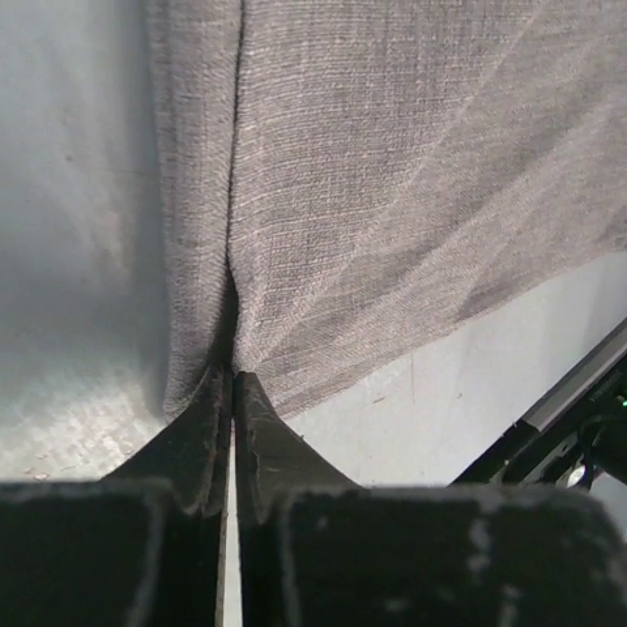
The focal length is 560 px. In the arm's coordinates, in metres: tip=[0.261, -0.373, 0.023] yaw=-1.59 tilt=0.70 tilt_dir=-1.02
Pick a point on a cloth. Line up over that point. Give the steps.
Cloth: at (410, 144)
Going straight down, the gripper lands at: (211, 361)
Error right in the picture ~ 0.062 m
Error up in the picture ~ 0.053 m
Picture right, in the arm's axes = (cos(yaw), sin(yaw)) = (cos(-1.59), sin(-1.59)) = (-0.019, -1.000)
Picture up, in the arm's axes = (-sin(yaw), cos(yaw)) = (1.000, -0.019)
Move = error right * picture right + error up * picture up = 0.062 * (-0.019, -1.000) + 0.053 * (1.000, -0.019) = (0.052, -0.063) m
Target = tip + move = (0.261, -0.373) + (0.052, -0.063) = (0.313, -0.436) m
Distance to move = sqrt(0.052**2 + (-0.063)**2) = 0.082 m
Lined up before moving (within 0.02 m)? 0.082 >= 0.02, so no
